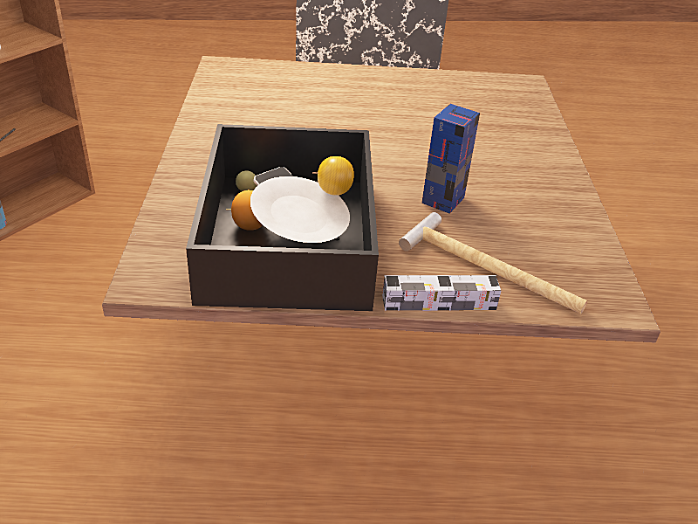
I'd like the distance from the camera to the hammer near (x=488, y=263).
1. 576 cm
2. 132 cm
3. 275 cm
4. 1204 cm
2
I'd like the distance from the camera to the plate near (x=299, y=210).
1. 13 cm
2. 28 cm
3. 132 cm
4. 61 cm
3
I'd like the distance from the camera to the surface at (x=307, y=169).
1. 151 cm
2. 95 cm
1
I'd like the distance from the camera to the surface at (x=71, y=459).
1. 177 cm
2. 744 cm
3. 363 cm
1
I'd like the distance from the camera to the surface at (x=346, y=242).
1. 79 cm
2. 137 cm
2
